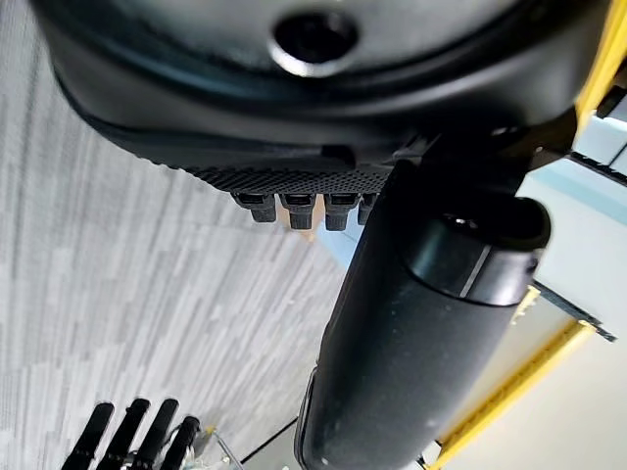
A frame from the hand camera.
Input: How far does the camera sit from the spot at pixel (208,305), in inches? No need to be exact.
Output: 48in.
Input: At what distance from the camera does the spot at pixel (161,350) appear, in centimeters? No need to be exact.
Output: 118cm.
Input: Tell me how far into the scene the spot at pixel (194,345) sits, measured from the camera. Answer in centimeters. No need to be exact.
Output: 135cm.
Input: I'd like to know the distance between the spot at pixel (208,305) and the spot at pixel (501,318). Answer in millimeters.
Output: 1302mm.
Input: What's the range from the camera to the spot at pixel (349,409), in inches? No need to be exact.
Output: 3in.
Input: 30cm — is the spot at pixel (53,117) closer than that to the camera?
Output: No.
